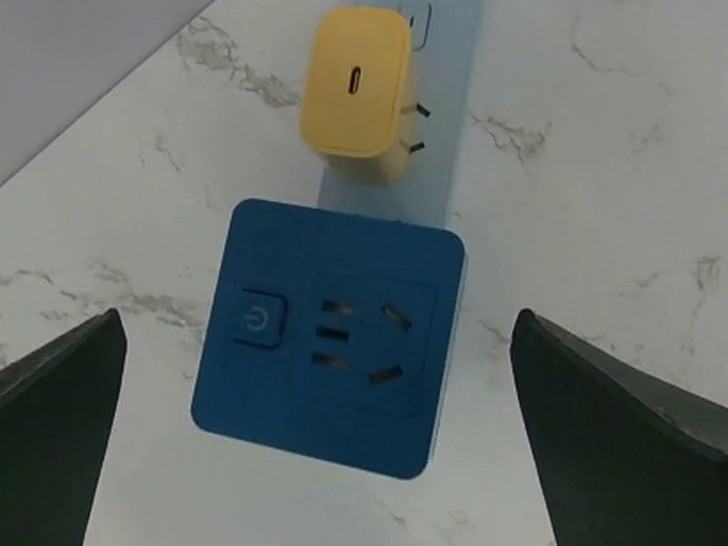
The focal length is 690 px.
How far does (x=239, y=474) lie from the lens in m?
0.254

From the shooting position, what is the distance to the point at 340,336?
0.550ft

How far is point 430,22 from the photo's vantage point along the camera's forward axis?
9.43 inches

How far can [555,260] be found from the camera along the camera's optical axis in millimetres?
245

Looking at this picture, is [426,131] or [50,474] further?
[426,131]

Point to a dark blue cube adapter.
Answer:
(327, 359)

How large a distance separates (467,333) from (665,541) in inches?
6.32

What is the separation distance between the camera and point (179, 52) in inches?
10.79

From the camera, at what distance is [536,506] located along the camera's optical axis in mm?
239

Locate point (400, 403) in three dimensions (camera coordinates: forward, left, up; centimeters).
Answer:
(16.4, -0.8, -3.0)

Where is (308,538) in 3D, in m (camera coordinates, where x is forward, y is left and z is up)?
(0.248, 0.020, -0.093)

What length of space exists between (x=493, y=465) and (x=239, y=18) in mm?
195

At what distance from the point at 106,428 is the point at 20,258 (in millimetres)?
167

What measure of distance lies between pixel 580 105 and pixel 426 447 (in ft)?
0.485

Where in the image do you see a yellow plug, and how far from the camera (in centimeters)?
(359, 91), 18.7 centimeters

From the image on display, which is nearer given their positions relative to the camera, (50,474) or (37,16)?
(50,474)

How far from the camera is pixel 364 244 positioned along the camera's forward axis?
0.549 feet

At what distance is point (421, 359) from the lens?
16.4 cm

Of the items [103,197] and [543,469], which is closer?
[543,469]
